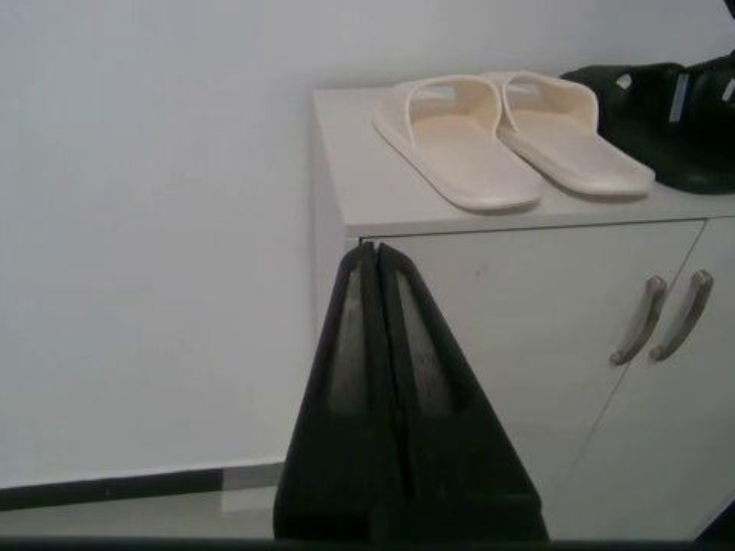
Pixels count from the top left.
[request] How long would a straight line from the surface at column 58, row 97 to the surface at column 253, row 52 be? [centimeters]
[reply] 20.0 centimetres
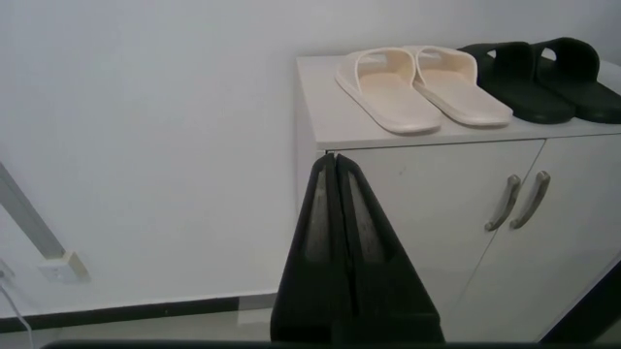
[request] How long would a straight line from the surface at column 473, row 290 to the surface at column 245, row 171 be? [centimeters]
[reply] 45.8 centimetres
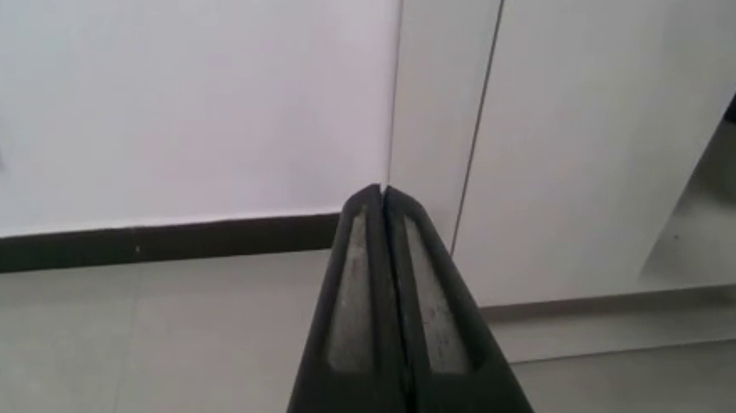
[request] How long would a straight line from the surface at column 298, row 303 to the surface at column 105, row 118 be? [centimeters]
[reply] 35.0 centimetres
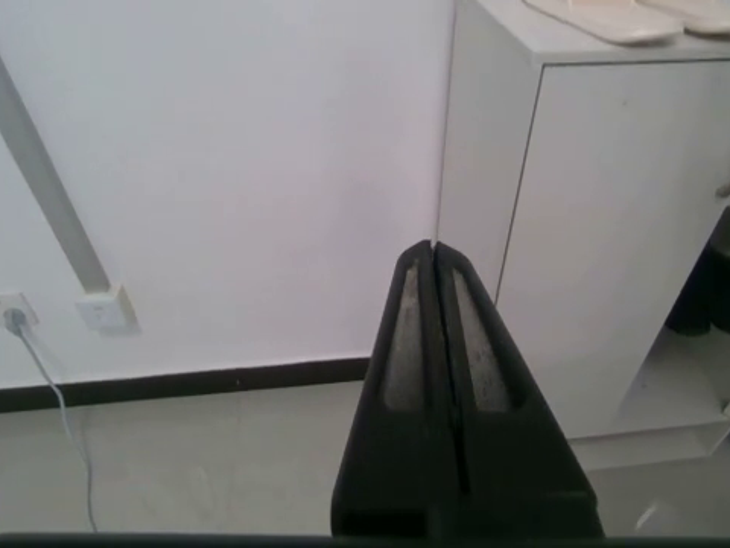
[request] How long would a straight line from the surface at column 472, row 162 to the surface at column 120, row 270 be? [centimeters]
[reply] 55.9 centimetres
